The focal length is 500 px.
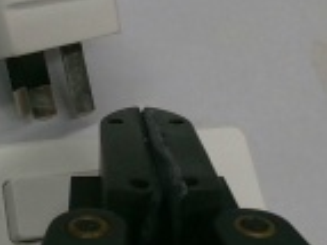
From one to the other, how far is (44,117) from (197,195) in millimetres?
63

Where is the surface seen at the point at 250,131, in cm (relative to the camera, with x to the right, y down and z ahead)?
(2.7, 0.3, 16.3)

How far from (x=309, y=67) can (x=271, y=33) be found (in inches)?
0.71

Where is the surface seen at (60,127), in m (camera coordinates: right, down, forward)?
(-0.030, 0.001, 0.142)

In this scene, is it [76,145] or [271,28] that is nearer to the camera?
[76,145]

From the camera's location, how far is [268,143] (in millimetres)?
164

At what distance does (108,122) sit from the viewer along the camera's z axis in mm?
100

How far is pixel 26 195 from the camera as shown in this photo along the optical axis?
0.11 metres

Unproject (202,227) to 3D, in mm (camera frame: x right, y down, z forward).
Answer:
(6, 17, 79)

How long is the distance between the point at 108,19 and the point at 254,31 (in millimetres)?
71

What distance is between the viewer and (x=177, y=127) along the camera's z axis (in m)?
0.10

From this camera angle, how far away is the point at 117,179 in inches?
3.20

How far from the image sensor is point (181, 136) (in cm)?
9.5

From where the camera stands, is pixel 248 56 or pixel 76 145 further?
pixel 248 56

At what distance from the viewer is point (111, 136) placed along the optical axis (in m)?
0.09

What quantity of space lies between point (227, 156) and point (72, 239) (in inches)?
2.57

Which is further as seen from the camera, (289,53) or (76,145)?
(289,53)

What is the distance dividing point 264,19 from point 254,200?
0.08m

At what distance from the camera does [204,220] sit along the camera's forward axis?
80 mm

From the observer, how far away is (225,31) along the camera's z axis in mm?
176

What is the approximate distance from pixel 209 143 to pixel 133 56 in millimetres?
47
